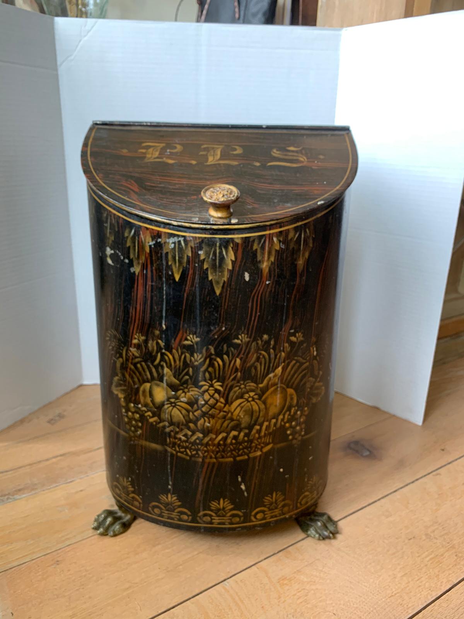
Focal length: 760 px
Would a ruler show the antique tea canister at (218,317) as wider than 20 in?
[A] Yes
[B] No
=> [B] No
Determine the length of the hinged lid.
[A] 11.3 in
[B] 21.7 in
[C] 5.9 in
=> [A] 11.3 in
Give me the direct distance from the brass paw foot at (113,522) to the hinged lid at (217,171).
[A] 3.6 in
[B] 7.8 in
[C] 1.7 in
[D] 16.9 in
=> [D] 16.9 in
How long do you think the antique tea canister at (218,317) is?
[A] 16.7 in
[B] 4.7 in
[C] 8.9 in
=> [A] 16.7 in
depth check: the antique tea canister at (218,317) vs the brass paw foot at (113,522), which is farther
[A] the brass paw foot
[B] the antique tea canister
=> [A] the brass paw foot
